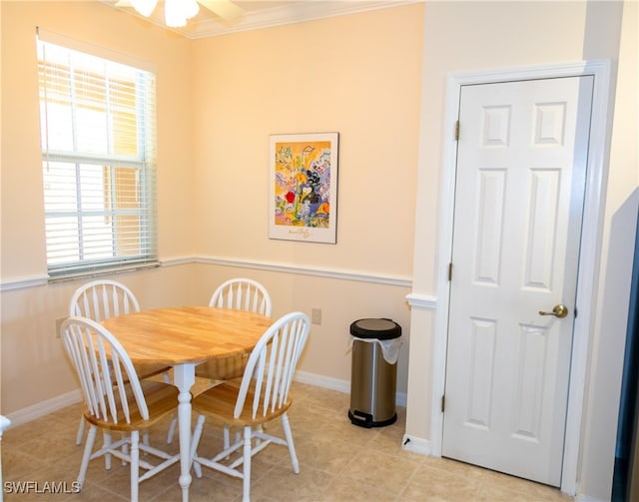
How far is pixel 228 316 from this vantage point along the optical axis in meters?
2.87

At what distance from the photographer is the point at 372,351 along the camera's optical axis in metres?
3.04

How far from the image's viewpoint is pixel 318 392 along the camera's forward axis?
11.9 ft

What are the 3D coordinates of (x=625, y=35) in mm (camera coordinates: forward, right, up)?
(2123, 1381, 973)

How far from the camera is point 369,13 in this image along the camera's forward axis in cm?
329

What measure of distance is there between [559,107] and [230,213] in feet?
8.72

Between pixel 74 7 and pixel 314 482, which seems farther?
pixel 74 7

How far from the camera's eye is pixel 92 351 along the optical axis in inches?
79.5

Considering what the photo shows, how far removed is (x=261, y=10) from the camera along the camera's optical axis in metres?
3.60

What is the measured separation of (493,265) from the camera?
2.53 m

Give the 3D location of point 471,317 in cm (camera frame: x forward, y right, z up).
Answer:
(261, 84, -37)

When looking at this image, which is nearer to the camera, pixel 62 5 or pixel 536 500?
pixel 536 500

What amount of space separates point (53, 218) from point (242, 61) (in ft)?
6.23

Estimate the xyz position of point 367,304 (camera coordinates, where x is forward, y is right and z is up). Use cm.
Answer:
(350, 36, -40)

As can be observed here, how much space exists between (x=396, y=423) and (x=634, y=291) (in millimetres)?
1638

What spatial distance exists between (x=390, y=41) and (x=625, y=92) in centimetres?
160

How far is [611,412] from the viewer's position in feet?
7.33

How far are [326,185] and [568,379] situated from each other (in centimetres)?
204

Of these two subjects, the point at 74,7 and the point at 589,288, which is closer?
the point at 589,288

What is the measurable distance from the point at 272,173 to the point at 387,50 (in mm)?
1270

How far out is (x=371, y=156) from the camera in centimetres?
338
